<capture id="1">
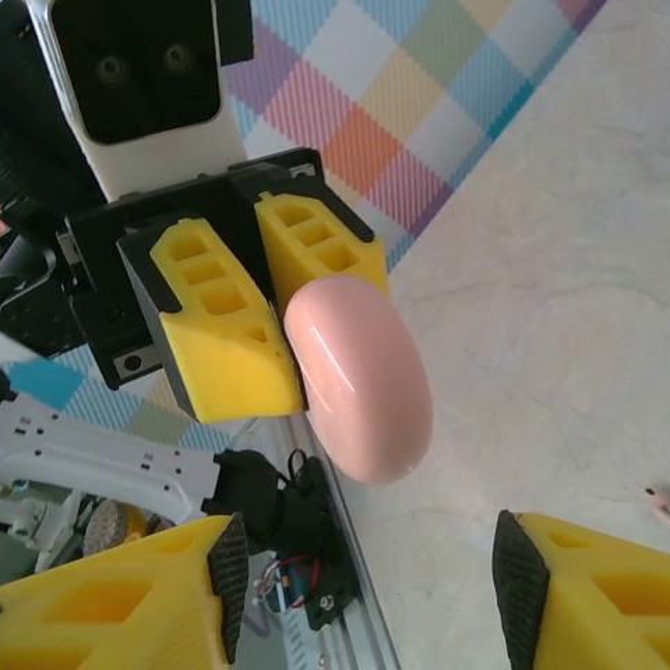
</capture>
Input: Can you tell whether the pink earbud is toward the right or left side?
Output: Right
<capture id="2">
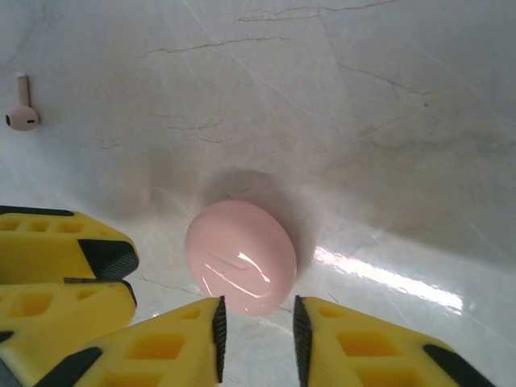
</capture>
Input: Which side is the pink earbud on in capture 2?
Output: Left
